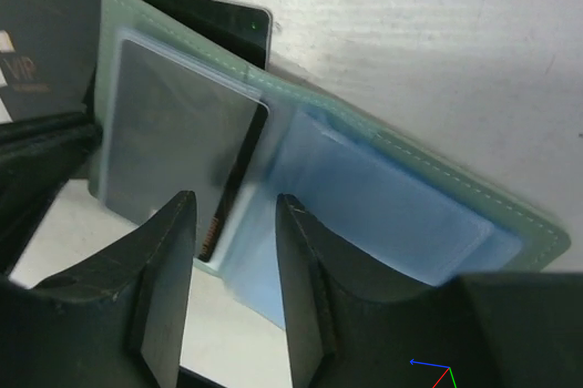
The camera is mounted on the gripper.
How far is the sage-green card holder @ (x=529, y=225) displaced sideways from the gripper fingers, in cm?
right by 8.2 cm
